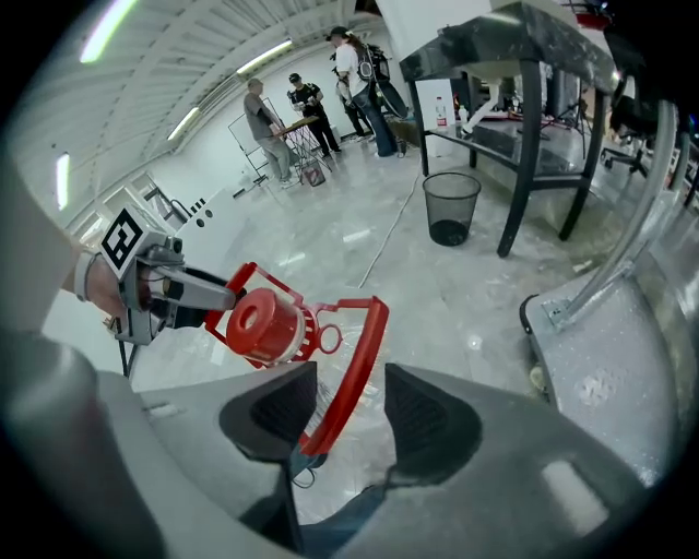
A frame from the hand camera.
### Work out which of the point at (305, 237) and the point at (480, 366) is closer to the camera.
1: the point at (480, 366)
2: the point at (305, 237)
1

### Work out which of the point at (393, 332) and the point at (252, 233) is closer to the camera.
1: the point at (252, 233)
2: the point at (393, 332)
2

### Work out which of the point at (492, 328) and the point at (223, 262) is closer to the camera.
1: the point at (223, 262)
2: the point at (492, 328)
2

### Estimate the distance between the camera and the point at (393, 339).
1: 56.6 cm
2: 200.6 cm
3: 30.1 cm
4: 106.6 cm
1

